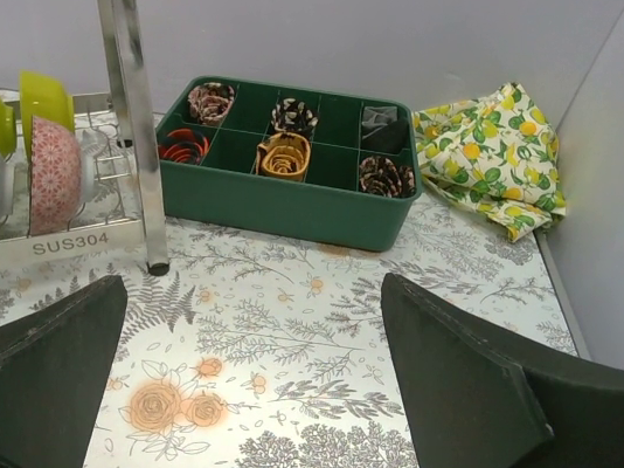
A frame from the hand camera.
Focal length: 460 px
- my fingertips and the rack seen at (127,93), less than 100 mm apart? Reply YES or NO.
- NO
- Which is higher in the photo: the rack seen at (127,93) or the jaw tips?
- the rack seen at (127,93)
